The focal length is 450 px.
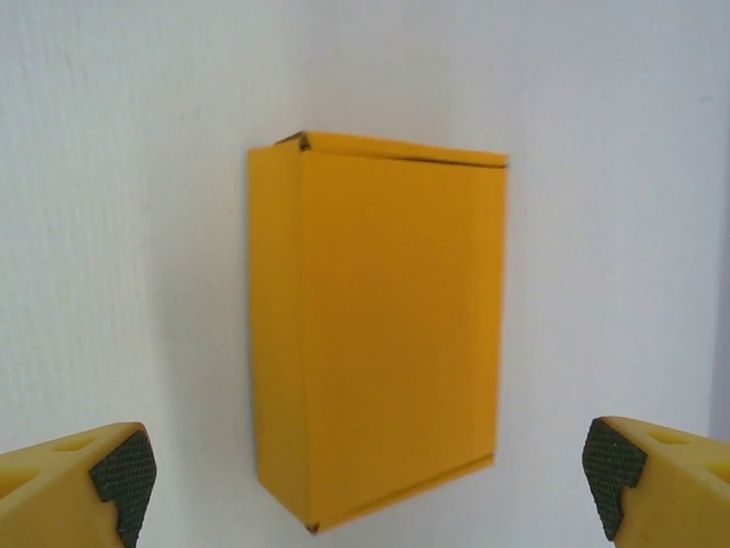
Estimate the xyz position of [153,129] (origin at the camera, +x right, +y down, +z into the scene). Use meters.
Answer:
(-0.078, -0.052, 0.161)

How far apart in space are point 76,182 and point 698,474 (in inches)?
7.14

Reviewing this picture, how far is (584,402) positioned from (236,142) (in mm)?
298

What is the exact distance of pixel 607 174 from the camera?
311 millimetres

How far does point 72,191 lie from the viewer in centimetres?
15.0

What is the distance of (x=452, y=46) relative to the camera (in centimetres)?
22.8

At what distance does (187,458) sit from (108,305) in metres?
0.07

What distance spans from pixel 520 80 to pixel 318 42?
5.06 inches

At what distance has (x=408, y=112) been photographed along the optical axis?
0.22 m

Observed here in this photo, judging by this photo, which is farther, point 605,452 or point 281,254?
point 281,254

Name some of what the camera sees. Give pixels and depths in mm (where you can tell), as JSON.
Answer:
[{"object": "table", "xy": [114, 171], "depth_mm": 156}, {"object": "paper box", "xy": [382, 331]}]

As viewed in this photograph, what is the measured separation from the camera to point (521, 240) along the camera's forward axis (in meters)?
0.27

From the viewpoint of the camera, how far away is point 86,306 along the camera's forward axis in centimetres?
15.5

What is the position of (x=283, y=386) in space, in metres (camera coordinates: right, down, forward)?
(-0.031, 0.042, 0.166)

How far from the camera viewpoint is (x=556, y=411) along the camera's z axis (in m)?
0.31

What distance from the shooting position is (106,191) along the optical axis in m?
0.15

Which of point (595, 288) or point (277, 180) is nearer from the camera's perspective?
point (277, 180)
